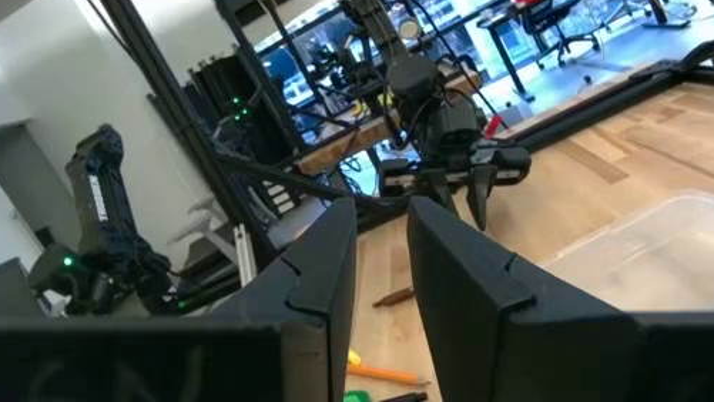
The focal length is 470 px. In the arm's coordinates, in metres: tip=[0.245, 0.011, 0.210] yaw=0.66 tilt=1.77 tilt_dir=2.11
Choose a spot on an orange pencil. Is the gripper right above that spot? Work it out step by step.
Orange pencil: pixel (359, 371)
Spot straight below the gripper: below the picture
Offset right in the picture ≈ -0.119 m
Offset up in the picture ≈ 0.308 m
Picture right, in the arm's axes = (cos(yaw), sin(yaw)) = (cos(0.66), sin(0.66)) = (0.790, 0.613)
Picture up, in the arm's axes = (-sin(yaw), cos(yaw)) = (-0.613, 0.790)
Move = offset right * picture right + offset up * picture up = -0.119 * (0.790, 0.613) + 0.308 * (-0.613, 0.790) = (-0.283, 0.170) m
Target = tip + move = (0.245, 0.011) + (-0.283, 0.170) = (-0.038, 0.181) m
Length of the move = sqrt((-0.283)^2 + 0.170^2) = 0.330 m
Lined up (within 0.02 m)? 0.330 >= 0.02, so no
